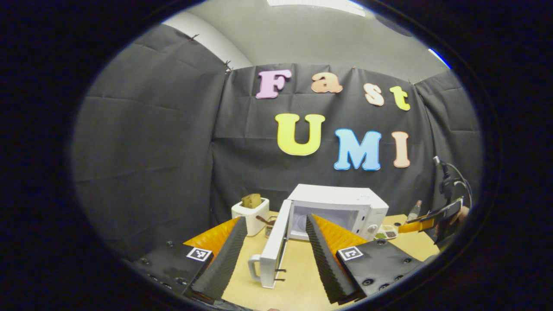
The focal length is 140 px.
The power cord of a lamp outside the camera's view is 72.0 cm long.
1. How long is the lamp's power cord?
The lamp's power cord is 72.0 cm long.
2. Quick one: depth of point [232, 125]? (Unit: mm) Leave out the unit.
1027
3. How far away from the viewer does point [226, 123] sit? (Unit: mm) Leave out the unit.
1032
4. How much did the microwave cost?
Can't tell from the photo.
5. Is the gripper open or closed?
It is open.
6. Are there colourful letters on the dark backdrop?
Yes, there are colourful letters on the dark backdrop.
